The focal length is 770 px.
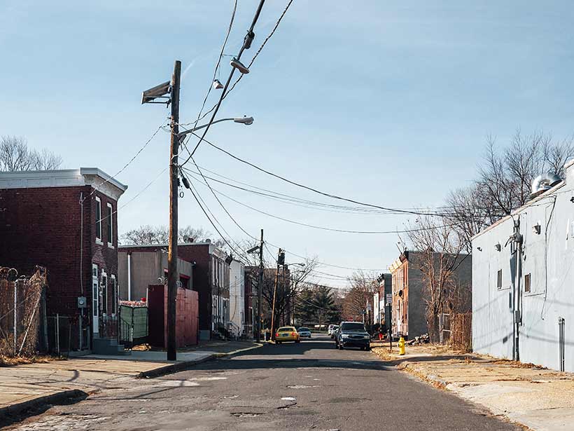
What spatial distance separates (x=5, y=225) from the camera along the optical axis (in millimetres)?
33023

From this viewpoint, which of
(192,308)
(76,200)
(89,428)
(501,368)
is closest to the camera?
(89,428)

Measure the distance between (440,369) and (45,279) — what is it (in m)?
14.0

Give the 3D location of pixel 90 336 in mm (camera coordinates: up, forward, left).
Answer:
(-5015, 32154, 8176)

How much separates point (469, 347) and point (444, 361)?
9.34 meters

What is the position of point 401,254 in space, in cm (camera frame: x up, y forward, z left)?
(-345, 6880, -1026)

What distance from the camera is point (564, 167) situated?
2203 cm

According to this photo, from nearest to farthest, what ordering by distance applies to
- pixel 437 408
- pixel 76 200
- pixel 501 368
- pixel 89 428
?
pixel 89 428
pixel 437 408
pixel 501 368
pixel 76 200

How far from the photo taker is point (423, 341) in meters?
56.5

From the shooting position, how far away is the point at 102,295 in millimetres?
35220

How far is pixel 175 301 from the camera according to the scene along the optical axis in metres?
28.4

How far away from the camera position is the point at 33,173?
1298 inches

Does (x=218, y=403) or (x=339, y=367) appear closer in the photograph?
(x=218, y=403)

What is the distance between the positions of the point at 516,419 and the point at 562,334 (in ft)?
34.4

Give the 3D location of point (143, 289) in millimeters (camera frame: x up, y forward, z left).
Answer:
(-5033, 52805, 9847)

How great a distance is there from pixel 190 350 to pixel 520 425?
96.6 ft

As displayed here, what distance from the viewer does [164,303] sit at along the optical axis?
42.2 meters

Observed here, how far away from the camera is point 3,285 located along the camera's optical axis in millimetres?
25592

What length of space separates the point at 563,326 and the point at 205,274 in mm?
42192

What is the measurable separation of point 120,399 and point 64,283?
58.5 ft

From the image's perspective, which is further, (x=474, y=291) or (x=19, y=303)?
(x=474, y=291)

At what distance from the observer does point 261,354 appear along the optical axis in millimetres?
37772

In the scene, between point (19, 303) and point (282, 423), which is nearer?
point (282, 423)
